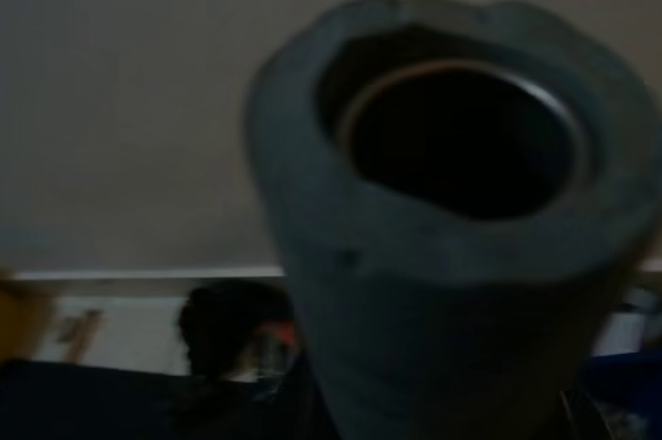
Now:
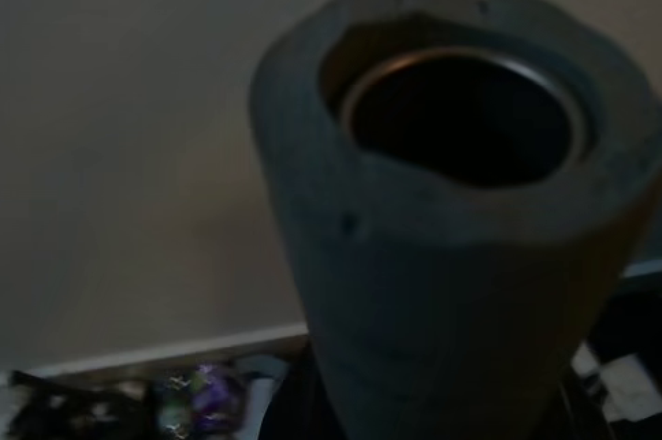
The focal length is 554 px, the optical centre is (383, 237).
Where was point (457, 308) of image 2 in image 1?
on the gripper
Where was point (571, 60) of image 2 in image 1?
on the gripper
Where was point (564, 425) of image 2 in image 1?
on the gripper
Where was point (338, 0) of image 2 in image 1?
on the gripper
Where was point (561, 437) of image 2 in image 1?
on the gripper
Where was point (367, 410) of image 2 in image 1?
on the gripper
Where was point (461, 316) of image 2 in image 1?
on the gripper
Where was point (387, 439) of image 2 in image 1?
on the gripper
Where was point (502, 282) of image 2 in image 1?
on the gripper
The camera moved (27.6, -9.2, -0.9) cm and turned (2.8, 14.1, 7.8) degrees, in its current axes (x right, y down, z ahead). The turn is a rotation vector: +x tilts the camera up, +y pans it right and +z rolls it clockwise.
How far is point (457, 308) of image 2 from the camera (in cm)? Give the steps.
Match in image 1: it moves with the camera, so can't triangulate
Estimated depth ≈ 4.7 cm
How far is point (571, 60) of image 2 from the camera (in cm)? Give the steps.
Match in image 1: it moves with the camera, so can't triangulate
Estimated depth ≈ 5.7 cm
